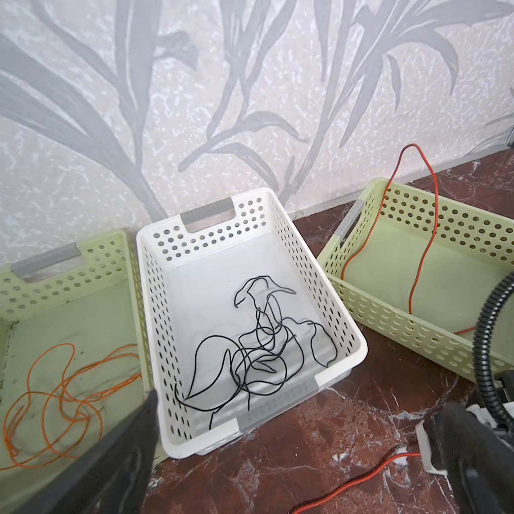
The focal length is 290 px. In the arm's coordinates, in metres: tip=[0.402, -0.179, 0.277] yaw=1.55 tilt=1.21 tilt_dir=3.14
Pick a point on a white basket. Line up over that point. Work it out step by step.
White basket: pixel (202, 254)
Where the gripper would land: (307, 500)
Offset right in the picture: about -0.165 m
Offset up in the picture: about 0.303 m
Picture right, in the arm's axes = (cos(yaw), sin(yaw)) = (cos(1.55), sin(1.55)) = (0.021, 1.000)
Picture up, in the arm's axes = (-sin(yaw), cos(yaw)) = (-1.000, 0.021)
Move = offset right * picture right + offset up * picture up = -0.165 * (0.021, 1.000) + 0.303 * (-1.000, 0.021) = (-0.306, -0.159) m
New position = tip + move = (0.402, -0.179) + (-0.306, -0.159) = (0.096, -0.338) m
Length of the move = sqrt((-0.306)^2 + (-0.159)^2) = 0.345 m
Lined up before the move (within 0.02 m)? 0.345 >= 0.02, so no
